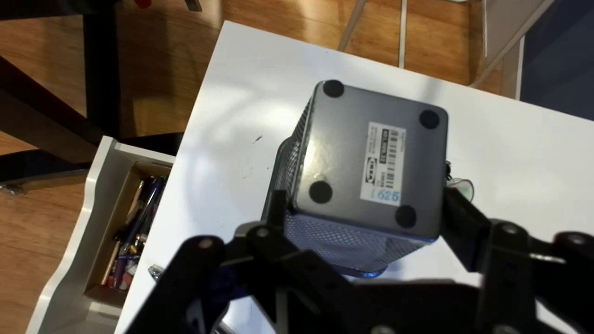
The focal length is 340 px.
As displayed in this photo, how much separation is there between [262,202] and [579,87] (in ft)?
3.189

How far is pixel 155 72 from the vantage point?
1.112m

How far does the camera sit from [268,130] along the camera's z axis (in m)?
0.305

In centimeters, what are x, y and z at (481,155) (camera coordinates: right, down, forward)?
(16.9, -1.3, 31.5)

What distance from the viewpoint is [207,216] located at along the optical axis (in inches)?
11.26

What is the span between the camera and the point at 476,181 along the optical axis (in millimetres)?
309

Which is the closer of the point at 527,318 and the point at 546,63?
the point at 527,318

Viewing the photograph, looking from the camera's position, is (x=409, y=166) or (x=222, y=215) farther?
(x=222, y=215)

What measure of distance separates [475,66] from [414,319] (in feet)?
4.240

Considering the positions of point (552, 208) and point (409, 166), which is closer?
point (409, 166)

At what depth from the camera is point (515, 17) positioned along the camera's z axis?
3.240ft

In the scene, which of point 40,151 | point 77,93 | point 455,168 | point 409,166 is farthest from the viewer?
point 77,93

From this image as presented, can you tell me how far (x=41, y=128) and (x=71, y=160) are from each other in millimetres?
210

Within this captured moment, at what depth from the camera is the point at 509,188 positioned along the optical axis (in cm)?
31.0

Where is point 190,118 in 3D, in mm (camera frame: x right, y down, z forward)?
(-96, -45, 302)

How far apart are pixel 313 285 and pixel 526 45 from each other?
1372mm

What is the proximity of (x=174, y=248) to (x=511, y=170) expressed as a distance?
0.307 meters

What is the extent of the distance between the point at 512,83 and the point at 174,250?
1209mm

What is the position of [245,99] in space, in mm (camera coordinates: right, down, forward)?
(-49, -64, 310)

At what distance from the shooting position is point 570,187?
1.032 feet

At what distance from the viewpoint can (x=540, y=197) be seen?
310mm

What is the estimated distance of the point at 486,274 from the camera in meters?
0.090

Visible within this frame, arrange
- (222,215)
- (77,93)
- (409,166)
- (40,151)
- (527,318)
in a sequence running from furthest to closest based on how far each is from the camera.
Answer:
(77,93) > (40,151) > (222,215) > (409,166) > (527,318)
